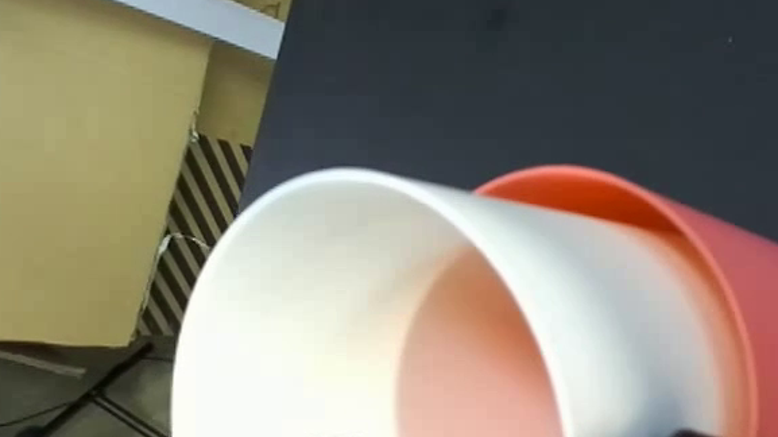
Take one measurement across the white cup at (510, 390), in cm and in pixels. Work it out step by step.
True size ≈ 10.7 cm
Endpoints: (177, 353), (733, 415)
Apparent size = √((733 - 177)² + (415 - 353)²) = 559 px
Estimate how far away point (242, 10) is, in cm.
118.0
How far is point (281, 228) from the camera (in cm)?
19.1
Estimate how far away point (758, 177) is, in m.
0.325
